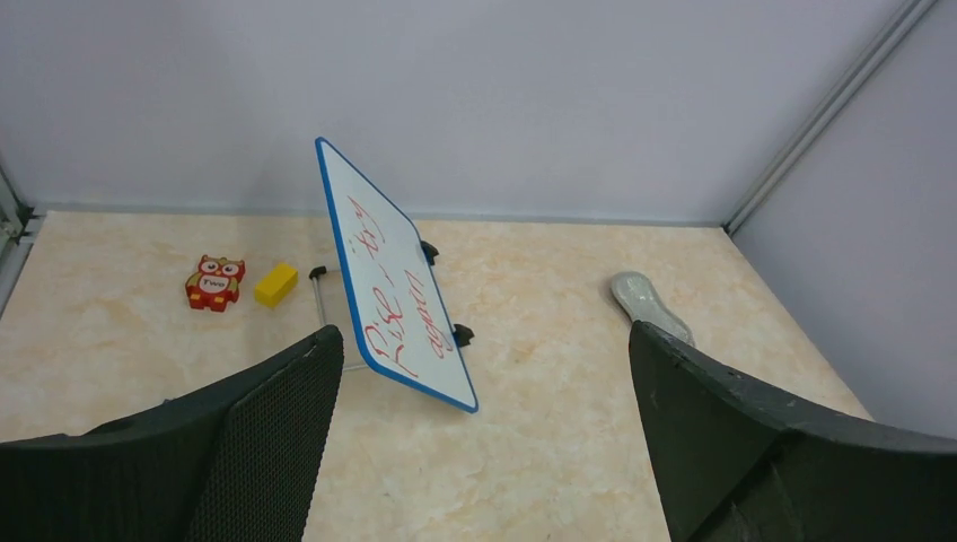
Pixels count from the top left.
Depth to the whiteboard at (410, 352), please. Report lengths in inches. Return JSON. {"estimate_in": 17.9}
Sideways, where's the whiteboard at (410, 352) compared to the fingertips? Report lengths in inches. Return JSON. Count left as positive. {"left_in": 2.8}
